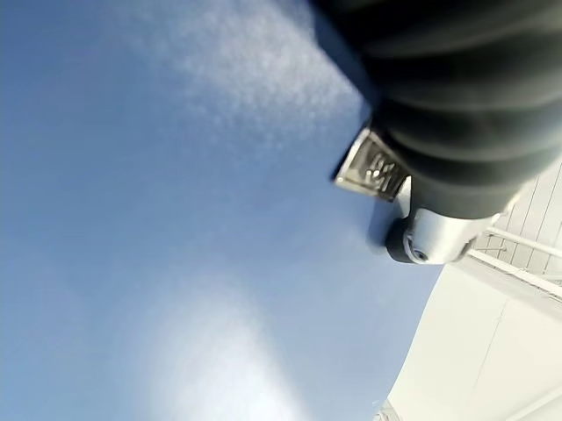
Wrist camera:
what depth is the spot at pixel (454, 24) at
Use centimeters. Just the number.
4.7
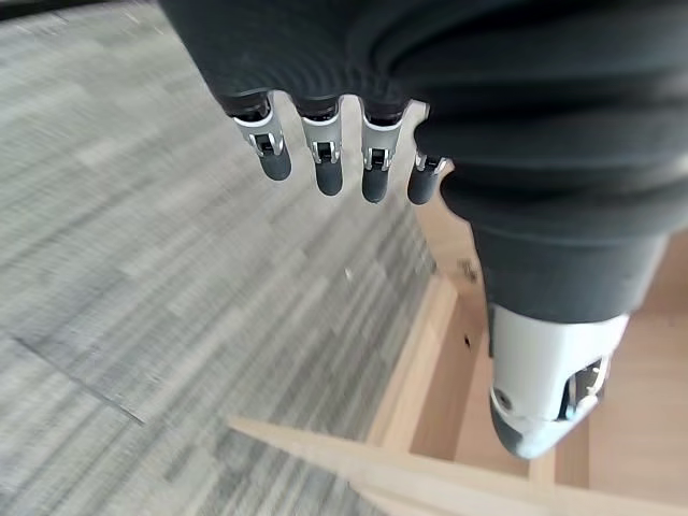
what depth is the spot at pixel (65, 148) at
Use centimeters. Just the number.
58.6
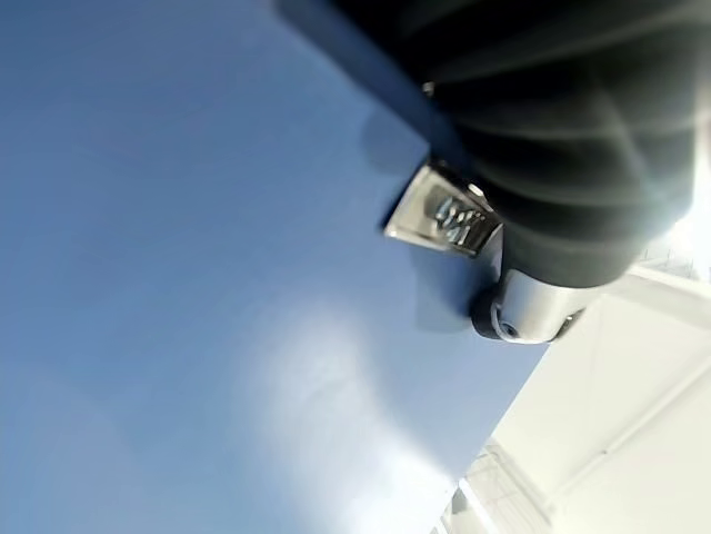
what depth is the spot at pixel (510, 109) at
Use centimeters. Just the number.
6.3
